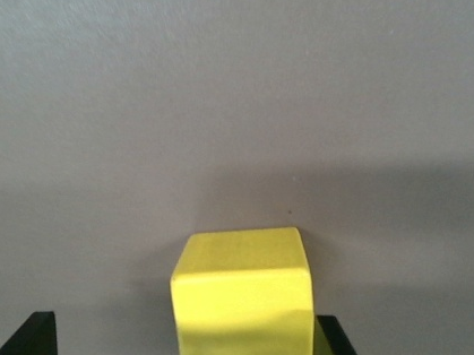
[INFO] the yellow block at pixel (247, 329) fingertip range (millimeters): 26
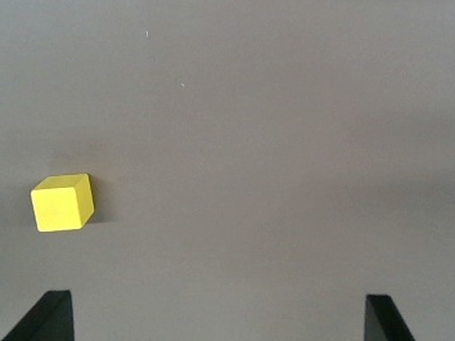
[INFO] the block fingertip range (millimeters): 425
